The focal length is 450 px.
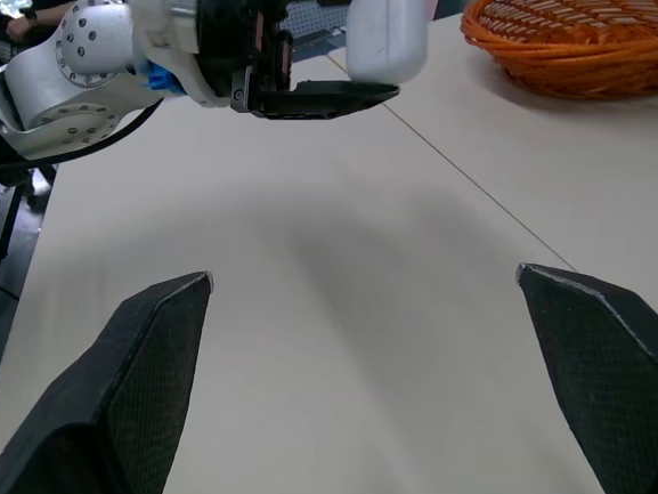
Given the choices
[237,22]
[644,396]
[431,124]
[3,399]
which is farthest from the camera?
[431,124]

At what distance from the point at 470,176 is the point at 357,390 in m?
0.229

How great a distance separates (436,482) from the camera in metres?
0.210

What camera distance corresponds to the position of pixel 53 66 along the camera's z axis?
0.275m

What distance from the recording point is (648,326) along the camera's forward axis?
0.067 metres

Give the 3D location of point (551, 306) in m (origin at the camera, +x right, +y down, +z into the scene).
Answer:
(0.045, 0.012, 0.090)

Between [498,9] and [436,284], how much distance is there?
1.456 ft

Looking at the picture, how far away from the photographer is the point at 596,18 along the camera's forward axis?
53.8 cm

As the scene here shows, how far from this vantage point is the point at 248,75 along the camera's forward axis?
0.229m

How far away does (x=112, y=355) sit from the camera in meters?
0.065

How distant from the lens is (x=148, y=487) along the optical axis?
6.8 centimetres

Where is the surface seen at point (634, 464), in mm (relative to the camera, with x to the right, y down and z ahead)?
(45, 32, 66)

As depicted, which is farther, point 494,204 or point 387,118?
point 387,118

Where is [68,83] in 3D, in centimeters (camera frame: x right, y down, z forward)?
(-16.2, -10.2, 27.3)

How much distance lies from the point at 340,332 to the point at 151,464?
8.67 inches

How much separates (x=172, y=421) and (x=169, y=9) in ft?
0.612

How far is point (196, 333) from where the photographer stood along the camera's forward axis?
0.092 m

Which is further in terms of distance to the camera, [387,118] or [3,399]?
[387,118]

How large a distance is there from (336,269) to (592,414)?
255 millimetres

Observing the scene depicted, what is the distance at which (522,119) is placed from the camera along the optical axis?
448 mm

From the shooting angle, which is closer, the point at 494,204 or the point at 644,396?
the point at 644,396

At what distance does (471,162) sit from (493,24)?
0.265m

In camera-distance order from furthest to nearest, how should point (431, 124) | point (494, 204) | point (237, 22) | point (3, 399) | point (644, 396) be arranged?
point (431, 124)
point (494, 204)
point (3, 399)
point (237, 22)
point (644, 396)
